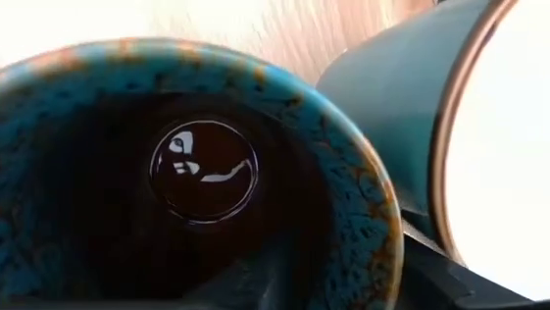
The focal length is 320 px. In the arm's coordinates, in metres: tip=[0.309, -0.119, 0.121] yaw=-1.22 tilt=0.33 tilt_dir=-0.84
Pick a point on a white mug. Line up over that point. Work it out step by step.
White mug: at (543, 147)
Going straight down, the gripper lands at: (336, 233)
Offset right in the image ~ 0.051 m
Offset up in the image ~ 0.031 m
Image right, in the arm's axes = (cos(yaw), sin(yaw)) = (cos(-1.22), sin(-1.22)) = (0.344, -0.939)
Image up, in the arm's axes = (-sin(yaw), cos(yaw)) = (0.939, 0.344)
Move = offset right * image right + offset up * image up = 0.051 * (0.344, -0.939) + 0.031 * (0.939, 0.344) = (0.047, -0.037) m
New position = tip + move = (0.309, -0.119) + (0.047, -0.037) = (0.356, -0.156) m
Distance to move = sqrt(0.047**2 + (-0.037)**2) = 0.060 m
Lined up before moving (within 0.02 m)? 0.060 >= 0.02, so no
